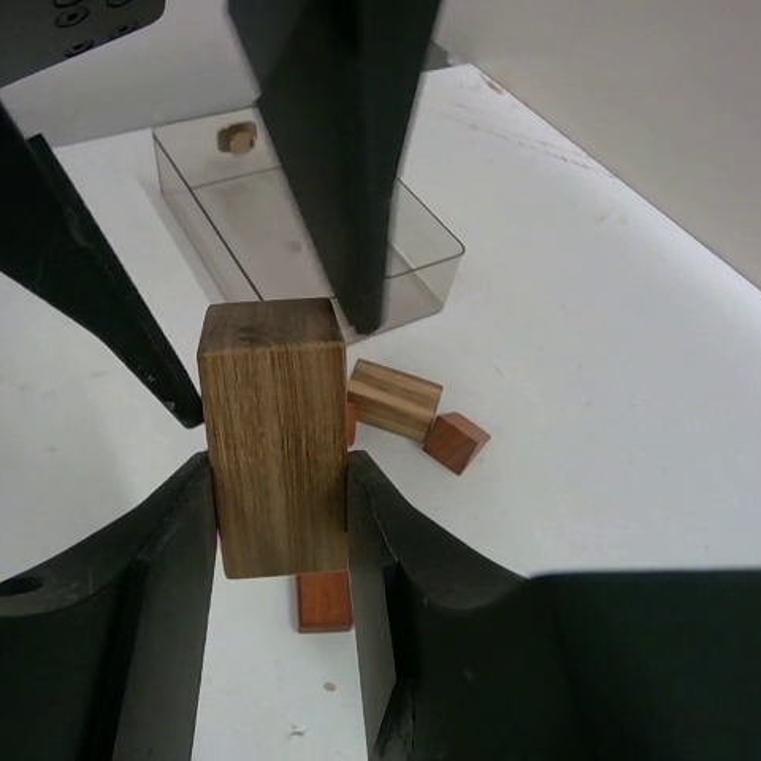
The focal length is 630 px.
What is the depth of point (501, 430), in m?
0.429
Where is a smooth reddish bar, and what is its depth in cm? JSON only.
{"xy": [321, 600], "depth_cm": 33.6}
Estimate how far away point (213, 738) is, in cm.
30.5
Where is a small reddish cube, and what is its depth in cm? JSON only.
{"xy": [455, 439], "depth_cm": 38.5}
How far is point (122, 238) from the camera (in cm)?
51.9
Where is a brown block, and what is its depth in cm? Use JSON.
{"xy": [271, 427], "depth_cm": 13.4}
